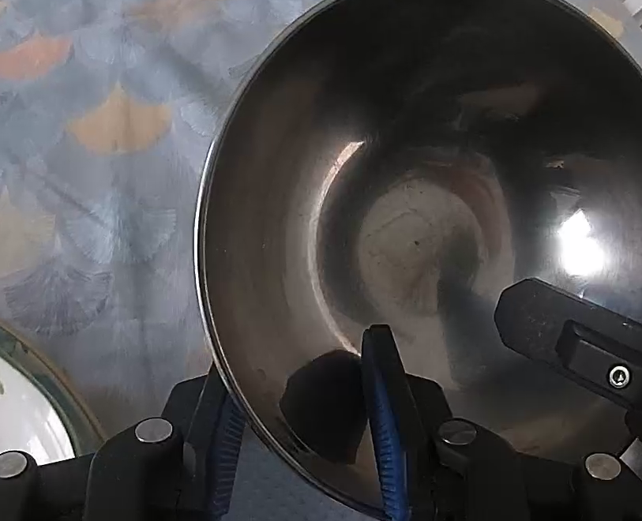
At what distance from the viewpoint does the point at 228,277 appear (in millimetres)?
105

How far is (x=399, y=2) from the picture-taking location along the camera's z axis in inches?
4.05

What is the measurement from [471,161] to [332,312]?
6.0cm

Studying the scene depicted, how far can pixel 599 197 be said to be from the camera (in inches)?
4.70

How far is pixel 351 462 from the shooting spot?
11.1cm

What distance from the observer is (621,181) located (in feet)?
0.369

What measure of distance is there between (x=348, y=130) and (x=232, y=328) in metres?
0.062

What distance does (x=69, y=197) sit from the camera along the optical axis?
8.84 inches

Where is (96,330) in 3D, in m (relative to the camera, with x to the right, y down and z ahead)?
(-0.101, 0.033, 0.203)

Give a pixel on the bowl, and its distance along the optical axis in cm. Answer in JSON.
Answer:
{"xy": [445, 202], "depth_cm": 14.2}

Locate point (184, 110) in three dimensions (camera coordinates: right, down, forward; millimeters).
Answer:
(-77, -84, 257)

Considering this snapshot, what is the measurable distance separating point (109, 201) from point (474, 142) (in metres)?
0.179

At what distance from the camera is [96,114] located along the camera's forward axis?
0.246m

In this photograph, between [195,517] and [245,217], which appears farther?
[245,217]

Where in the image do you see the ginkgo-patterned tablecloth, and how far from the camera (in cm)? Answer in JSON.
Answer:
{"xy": [58, 67], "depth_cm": 25.4}

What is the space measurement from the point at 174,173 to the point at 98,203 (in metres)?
0.043

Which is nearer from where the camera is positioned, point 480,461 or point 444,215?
point 480,461

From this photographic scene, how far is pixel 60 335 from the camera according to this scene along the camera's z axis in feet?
0.650

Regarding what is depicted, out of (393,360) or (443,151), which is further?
(443,151)
